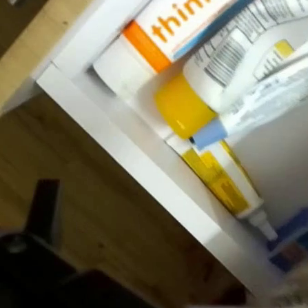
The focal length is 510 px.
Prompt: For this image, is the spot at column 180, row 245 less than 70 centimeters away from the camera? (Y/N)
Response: N

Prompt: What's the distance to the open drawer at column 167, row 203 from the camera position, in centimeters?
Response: 30.8 centimeters

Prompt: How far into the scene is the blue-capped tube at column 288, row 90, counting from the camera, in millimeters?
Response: 336 millimeters

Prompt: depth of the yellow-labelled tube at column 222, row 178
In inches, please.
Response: 13.7 inches

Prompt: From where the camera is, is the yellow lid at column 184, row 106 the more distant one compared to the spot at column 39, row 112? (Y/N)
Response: N

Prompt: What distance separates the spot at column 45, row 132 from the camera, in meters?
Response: 1.198 meters

